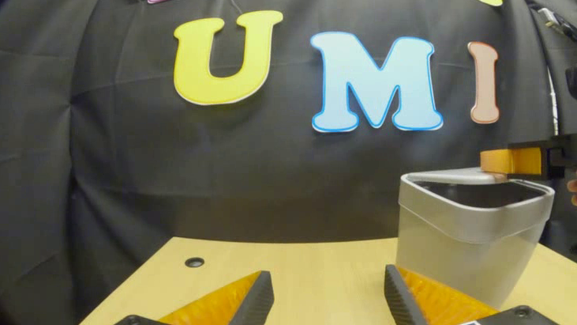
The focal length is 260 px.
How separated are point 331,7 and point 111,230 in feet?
3.941

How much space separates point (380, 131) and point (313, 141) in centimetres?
19.9

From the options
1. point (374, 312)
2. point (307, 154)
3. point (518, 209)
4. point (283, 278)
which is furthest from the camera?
point (307, 154)

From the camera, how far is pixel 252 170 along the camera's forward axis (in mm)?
731

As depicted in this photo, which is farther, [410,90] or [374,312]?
[410,90]

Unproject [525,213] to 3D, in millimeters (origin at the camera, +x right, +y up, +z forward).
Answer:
(292, -75, 205)

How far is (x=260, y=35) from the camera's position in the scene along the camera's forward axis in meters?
0.672

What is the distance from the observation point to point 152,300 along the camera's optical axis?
0.439 metres

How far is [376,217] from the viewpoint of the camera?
2.415 ft

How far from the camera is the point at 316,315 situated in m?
0.418

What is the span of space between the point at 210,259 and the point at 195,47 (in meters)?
0.725

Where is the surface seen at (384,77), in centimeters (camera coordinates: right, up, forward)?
(27.1, 28.0, 65.6)

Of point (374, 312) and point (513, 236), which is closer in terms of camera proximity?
point (513, 236)

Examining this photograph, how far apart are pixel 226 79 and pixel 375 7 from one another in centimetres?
54.3

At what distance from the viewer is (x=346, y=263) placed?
24.36 inches

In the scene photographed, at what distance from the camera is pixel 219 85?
697 millimetres

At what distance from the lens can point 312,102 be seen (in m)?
0.696
